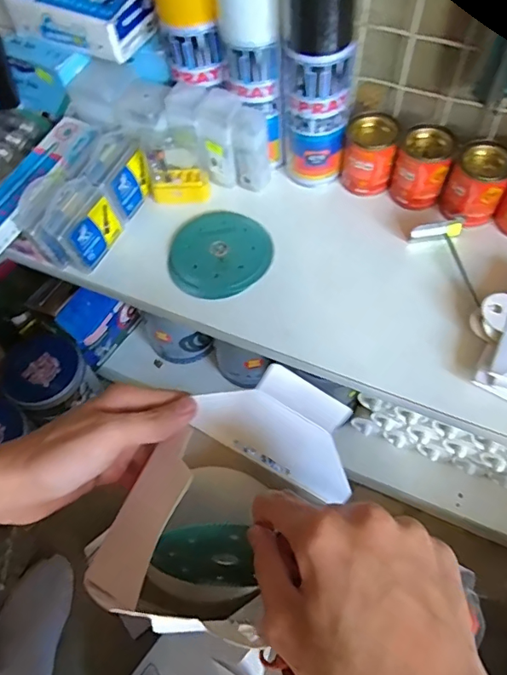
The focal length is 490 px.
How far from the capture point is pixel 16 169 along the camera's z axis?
1.745 ft

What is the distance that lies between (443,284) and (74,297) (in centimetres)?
49.8

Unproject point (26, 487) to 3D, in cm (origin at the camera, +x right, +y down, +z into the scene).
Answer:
(-12.9, 8.5, 28.0)

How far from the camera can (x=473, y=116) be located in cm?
53.5

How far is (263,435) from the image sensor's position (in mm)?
330

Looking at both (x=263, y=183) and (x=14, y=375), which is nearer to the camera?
(x=263, y=183)

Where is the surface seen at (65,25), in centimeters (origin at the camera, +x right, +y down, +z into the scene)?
(-19.3, -32.1, 52.3)

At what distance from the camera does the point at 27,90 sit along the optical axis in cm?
59.7

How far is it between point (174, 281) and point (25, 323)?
384 millimetres

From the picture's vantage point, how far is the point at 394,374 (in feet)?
1.524

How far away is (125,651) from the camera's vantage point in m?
0.636

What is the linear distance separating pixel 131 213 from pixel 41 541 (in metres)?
0.481

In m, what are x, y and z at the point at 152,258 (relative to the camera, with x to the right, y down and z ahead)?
(-0.108, -0.085, 0.537)

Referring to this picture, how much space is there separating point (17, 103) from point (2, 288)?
0.367m

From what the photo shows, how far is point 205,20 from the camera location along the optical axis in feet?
1.560

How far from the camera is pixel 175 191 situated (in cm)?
56.0

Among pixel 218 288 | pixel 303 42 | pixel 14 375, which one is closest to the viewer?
pixel 303 42

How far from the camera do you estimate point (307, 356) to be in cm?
48.5

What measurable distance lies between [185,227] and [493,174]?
0.321 metres

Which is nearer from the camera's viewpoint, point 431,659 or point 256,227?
point 431,659

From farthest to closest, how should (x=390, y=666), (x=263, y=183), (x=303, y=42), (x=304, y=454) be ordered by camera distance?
(x=263, y=183), (x=303, y=42), (x=304, y=454), (x=390, y=666)

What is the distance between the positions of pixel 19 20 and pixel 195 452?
515 millimetres

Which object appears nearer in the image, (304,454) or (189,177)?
(304,454)
